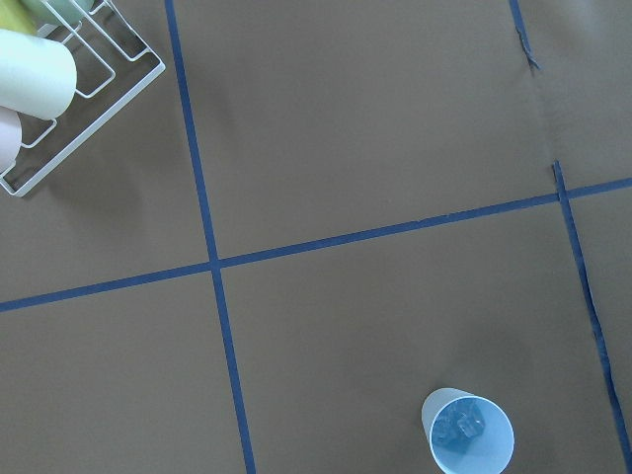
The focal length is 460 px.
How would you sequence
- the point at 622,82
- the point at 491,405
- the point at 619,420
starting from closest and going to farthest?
the point at 491,405 → the point at 619,420 → the point at 622,82

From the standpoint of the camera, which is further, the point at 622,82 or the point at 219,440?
the point at 622,82

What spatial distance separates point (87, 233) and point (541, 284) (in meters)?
0.511

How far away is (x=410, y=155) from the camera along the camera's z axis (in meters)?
0.523

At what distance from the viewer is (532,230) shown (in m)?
0.514

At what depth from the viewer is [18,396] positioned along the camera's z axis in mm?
502

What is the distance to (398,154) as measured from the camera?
0.524 meters

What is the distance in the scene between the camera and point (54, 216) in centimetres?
52.1

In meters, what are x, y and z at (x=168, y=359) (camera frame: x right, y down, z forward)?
(-0.163, 0.132, 0.504)

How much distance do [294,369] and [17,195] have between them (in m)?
0.370

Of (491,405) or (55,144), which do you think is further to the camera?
(55,144)

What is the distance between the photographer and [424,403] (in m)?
0.497

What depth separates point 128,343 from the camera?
507 millimetres

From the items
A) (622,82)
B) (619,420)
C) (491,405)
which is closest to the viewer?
(491,405)

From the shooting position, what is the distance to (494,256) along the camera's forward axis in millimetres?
512

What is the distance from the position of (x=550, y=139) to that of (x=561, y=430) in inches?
12.63

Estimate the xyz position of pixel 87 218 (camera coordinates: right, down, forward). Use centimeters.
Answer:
(-26.0, -2.4, 52.0)

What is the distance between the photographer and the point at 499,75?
53.1 cm

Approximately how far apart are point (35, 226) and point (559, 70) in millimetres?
628

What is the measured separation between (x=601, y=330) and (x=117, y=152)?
0.578 meters

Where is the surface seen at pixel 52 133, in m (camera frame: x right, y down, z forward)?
(-0.303, -0.122, 0.526)
